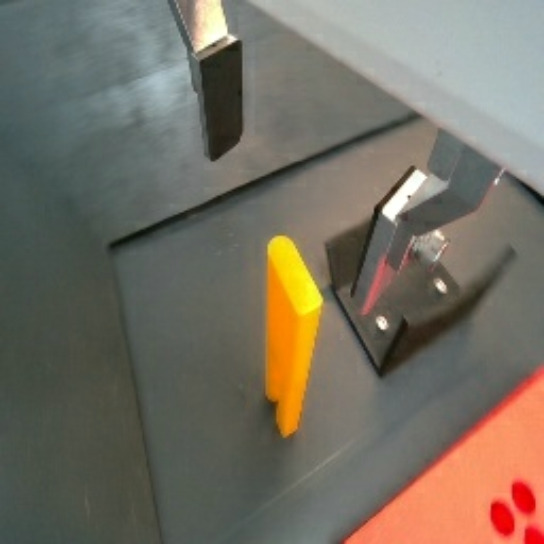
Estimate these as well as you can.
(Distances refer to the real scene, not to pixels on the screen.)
The direct distance between the spot at pixel (154, 154) and the spot at pixel (487, 215) works out to 399 millimetres.
The distance from the camera to the spot at pixel (79, 519) comes out to 209 millimetres.
The spot at pixel (332, 304) lies at roughly 342 millimetres from the camera.
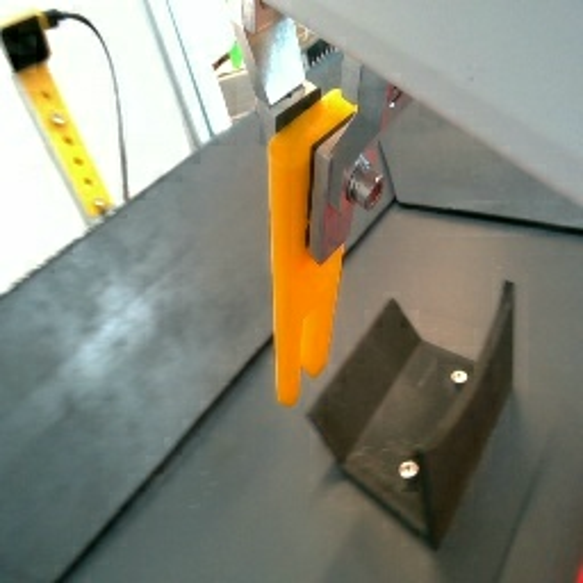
The direct distance between the spot at pixel (181, 322) and the spot at pixel (233, 263) works out to 80 millimetres.
The distance from the camera to the spot at pixel (181, 322) comes out to 385 millimetres.
The spot at pixel (497, 392) lies at roughly 250 millimetres from the camera.
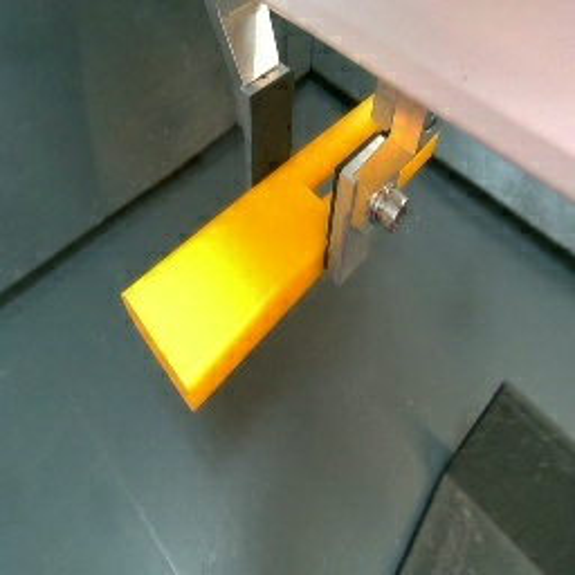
The direct distance between the spot at pixel (360, 335) and the spot at pixel (250, 369) works out to 63 millimetres.
The distance from the camera to the spot at pixel (250, 369) comes out to 182 millimetres.
The spot at pixel (272, 230) lies at roughly 138 millimetres from the camera.
